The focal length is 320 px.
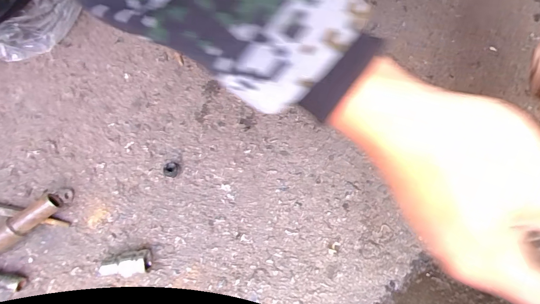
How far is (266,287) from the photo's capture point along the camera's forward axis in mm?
283

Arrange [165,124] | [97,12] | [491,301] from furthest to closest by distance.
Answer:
[165,124] > [491,301] > [97,12]

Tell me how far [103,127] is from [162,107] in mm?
65

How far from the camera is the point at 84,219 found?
1.000 feet

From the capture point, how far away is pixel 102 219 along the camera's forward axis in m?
0.305

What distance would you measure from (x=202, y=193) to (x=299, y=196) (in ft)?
0.317

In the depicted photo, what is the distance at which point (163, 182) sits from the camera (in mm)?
321

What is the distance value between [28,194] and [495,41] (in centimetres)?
54.9

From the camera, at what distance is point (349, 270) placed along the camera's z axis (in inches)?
11.37

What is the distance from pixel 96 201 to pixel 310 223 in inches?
8.28

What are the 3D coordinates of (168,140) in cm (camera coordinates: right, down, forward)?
(-10.9, -1.2, 33.9)

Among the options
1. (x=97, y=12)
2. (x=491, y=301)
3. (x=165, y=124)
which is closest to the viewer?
(x=97, y=12)

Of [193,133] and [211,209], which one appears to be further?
[193,133]

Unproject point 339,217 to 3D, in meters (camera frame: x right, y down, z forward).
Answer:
(0.067, 0.063, 0.307)

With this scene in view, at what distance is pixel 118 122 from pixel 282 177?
19.0 centimetres

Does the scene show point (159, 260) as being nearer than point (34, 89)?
Yes

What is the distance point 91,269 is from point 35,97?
209mm

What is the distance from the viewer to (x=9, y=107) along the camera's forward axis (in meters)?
0.350

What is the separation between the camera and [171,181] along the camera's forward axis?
1.053ft

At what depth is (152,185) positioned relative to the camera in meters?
0.319

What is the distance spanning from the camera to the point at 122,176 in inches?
12.69

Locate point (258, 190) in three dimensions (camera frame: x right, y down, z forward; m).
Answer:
(-0.011, 0.039, 0.318)

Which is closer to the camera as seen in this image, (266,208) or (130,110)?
(266,208)
